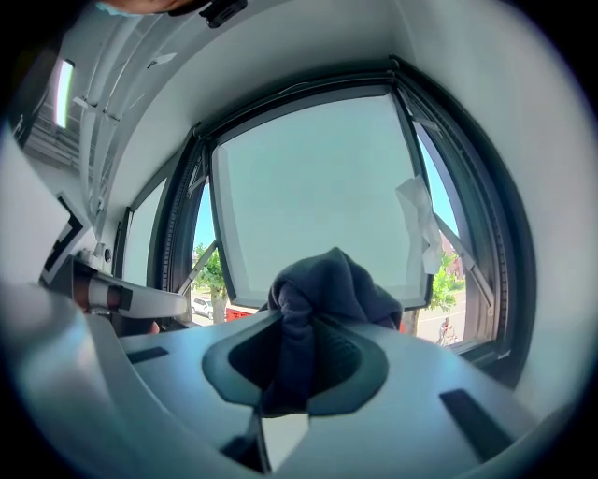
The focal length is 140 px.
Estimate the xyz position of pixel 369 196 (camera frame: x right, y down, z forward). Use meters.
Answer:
(0.213, -0.135, 0.403)

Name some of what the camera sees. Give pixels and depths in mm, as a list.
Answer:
- cloth (322, 285): 89 mm

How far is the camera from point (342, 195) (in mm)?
429

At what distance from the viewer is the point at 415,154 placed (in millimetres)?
317

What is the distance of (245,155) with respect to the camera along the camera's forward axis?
1.689 ft

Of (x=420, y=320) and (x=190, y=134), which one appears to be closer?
(x=190, y=134)

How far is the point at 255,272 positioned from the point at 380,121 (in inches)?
29.06

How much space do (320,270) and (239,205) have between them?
1.809 ft

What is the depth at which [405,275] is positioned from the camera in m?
0.388

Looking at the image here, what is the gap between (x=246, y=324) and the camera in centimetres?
7.3

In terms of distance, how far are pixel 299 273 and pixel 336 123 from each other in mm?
548

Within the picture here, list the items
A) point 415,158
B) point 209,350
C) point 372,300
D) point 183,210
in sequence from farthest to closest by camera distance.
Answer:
point 183,210 > point 415,158 > point 372,300 > point 209,350

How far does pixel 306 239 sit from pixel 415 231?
0.348 m

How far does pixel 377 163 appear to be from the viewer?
382 mm

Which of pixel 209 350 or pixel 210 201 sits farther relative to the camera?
pixel 210 201

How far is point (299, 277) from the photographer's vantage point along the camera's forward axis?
93 mm

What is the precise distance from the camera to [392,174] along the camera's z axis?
1.217 ft

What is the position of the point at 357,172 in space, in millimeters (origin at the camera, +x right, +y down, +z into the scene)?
(180, -216, 406)
